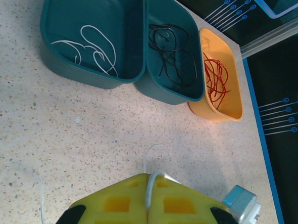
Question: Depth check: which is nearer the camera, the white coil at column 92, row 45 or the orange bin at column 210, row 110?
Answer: Looks like the white coil.

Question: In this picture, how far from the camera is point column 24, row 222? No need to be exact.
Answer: Close to 23 cm.

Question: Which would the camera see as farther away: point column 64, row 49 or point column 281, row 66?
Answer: Point column 281, row 66 is further.

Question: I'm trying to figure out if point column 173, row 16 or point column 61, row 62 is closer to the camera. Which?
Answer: Point column 61, row 62.

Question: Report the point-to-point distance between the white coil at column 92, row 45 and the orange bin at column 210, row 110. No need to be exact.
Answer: Just about 28 cm.

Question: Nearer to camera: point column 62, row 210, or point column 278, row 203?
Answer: It's point column 62, row 210.

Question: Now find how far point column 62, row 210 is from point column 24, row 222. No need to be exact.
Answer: 4 cm

